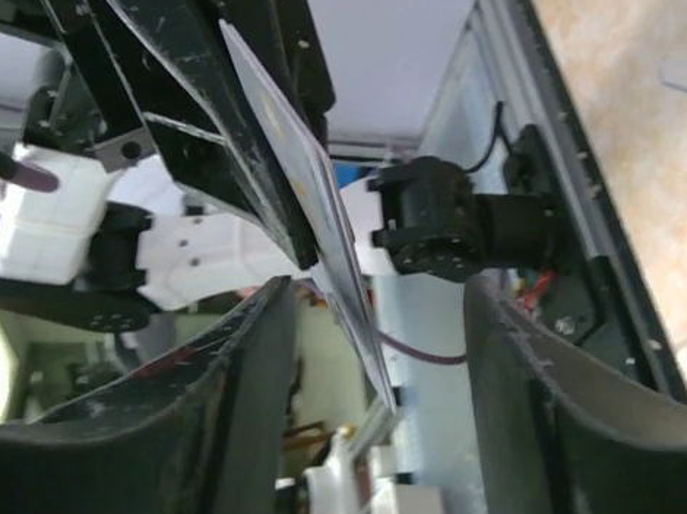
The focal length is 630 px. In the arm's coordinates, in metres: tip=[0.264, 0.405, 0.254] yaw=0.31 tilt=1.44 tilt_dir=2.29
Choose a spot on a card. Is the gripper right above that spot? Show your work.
Card: pixel (312, 181)
Going straight down, the gripper lands: right of the picture
Gap right in the picture ~ 0.009 m, after correcting for the viewing angle (in raw pixels, the point is left of the landing spot)
Gap up in the picture ~ 0.021 m
Picture right, in the arm's axes = (cos(yaw), sin(yaw)) = (cos(0.31), sin(0.31)) = (0.952, 0.305)
Picture up, in the arm's axes = (-sin(yaw), cos(yaw)) = (-0.305, 0.952)
Move = gap right * picture right + gap up * picture up = 0.009 * (0.952, 0.305) + 0.021 * (-0.305, 0.952) = (0.002, 0.023) m
Goal = tip + move = (0.264, 0.405) + (0.002, 0.023) = (0.266, 0.428) m
Distance to move = sqrt(0.002**2 + 0.023**2) = 0.023 m
Lined up (within 0.02 m)? 0.023 >= 0.02, so no
